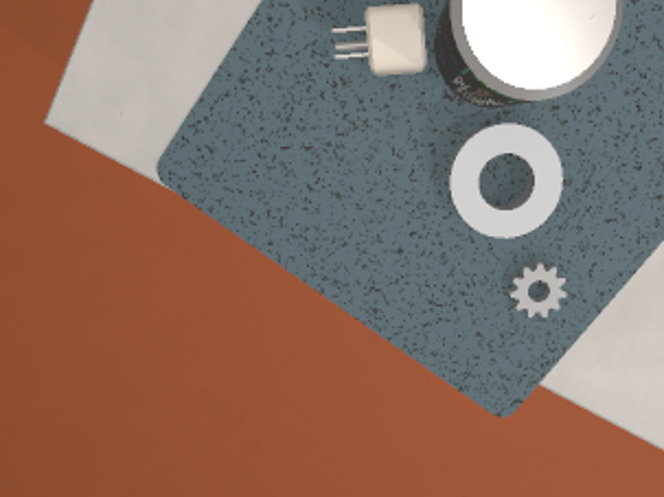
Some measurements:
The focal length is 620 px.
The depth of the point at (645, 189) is 13.9 inches.
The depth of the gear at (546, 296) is 14.4 inches.
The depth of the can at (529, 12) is 9.1 inches.
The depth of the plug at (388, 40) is 12.7 inches.
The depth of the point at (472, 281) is 14.8 inches.
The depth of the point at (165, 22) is 14.5 inches.
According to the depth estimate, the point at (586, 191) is 14.1 inches from the camera.
